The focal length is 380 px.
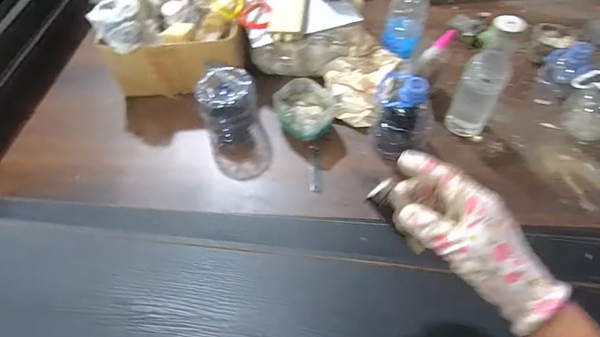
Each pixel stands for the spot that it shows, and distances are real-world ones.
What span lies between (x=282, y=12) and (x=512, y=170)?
1.612ft

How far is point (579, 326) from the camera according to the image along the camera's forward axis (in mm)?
274

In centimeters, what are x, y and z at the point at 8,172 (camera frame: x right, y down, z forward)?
(-50.2, 0.8, 66.5)

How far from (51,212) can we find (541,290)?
0.598 metres

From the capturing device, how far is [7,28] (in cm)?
72.4

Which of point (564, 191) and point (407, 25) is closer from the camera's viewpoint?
point (564, 191)

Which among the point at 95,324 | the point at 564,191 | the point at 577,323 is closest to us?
the point at 577,323

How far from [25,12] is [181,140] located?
0.403 meters

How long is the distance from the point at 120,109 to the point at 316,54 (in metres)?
0.395

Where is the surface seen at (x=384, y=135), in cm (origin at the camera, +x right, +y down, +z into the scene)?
(14.2, -5.4, 64.2)

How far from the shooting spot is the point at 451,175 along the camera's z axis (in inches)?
12.94

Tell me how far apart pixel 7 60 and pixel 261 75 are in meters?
0.462

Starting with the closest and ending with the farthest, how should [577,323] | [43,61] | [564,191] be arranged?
[577,323]
[564,191]
[43,61]

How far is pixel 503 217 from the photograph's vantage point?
0.996 ft

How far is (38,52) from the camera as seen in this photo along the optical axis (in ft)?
2.517

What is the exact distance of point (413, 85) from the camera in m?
0.572

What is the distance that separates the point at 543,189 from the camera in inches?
24.81

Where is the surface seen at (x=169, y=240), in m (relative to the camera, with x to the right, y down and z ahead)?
(-0.178, 0.099, 0.520)

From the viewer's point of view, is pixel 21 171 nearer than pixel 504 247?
No

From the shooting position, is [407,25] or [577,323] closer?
[577,323]

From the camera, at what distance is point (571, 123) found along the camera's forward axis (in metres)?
0.667

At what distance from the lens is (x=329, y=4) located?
766mm

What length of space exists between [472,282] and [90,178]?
641 millimetres
